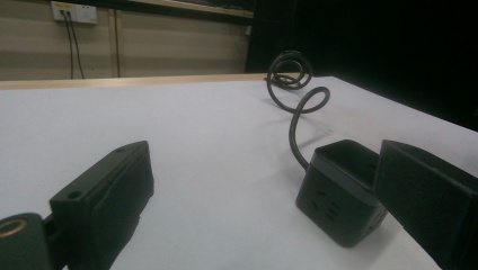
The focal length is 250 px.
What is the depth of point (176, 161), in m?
0.245
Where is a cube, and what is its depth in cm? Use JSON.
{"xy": [338, 191], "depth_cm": 18.1}
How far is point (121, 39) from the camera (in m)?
1.278
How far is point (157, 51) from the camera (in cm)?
142.0
